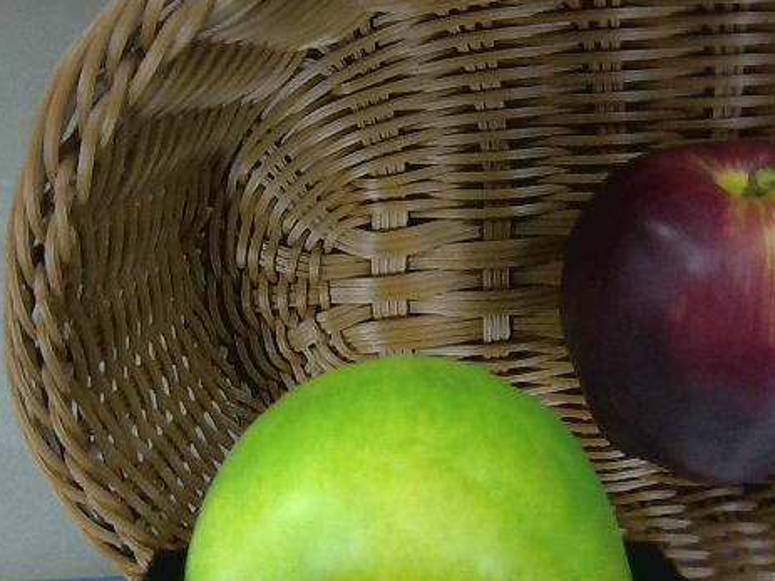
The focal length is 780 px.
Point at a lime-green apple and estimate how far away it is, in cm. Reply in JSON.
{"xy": [409, 533], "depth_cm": 11.9}
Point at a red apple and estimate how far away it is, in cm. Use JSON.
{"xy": [720, 258], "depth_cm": 17.2}
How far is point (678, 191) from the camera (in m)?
0.183
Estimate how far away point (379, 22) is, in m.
0.217
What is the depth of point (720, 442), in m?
0.186
